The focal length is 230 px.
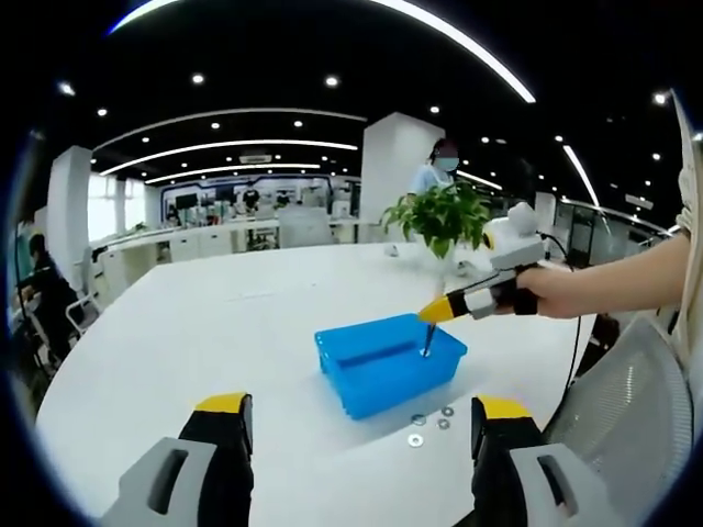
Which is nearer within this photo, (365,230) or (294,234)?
(294,234)

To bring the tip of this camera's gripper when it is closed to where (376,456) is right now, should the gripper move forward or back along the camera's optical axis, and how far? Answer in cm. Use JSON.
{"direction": "forward", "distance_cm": 6.4}

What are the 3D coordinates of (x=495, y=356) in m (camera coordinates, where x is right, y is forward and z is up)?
(0.224, 0.334, -0.120)

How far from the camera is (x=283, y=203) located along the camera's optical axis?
4732 millimetres

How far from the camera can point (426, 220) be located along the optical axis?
0.739m

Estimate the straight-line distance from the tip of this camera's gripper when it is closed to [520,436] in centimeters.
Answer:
8.0

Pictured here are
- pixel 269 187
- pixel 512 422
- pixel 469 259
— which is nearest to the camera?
pixel 512 422

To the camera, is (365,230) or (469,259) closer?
(469,259)

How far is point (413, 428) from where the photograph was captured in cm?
21.2

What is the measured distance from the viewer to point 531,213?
0.698 feet

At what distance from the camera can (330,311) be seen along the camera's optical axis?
48.3 centimetres

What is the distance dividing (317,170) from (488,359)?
537.4cm

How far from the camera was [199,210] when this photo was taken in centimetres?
413.0

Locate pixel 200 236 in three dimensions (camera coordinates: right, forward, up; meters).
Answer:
(-1.819, 2.072, 0.545)

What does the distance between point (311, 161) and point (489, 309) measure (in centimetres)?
541.1

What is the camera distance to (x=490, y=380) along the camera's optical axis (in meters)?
0.280

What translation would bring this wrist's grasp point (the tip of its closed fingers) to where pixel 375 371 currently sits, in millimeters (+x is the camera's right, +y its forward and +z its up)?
(12, 187, -60)

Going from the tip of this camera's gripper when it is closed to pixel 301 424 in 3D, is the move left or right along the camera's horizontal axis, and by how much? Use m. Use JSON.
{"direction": "left", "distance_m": 0.071}

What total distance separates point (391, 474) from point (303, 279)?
1.926 ft

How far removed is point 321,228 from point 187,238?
5.335 ft

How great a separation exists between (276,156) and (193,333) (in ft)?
17.428

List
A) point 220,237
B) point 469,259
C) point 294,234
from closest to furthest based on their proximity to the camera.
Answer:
point 469,259 → point 294,234 → point 220,237

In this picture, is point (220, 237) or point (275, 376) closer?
point (275, 376)

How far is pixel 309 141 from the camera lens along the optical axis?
413.0 cm

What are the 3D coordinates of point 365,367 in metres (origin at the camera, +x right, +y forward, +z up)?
(0.002, 0.310, -0.114)

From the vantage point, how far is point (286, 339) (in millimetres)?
369

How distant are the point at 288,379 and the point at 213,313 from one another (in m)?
0.282
